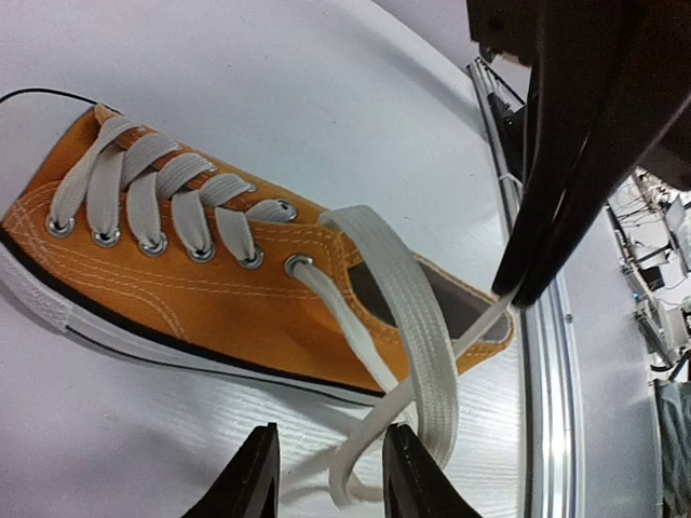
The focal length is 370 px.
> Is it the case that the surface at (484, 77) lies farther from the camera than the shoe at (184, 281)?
yes
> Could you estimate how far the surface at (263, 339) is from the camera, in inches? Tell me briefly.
Approximately 5.0 inches.
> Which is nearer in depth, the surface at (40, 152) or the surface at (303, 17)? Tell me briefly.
Going with the surface at (40, 152).
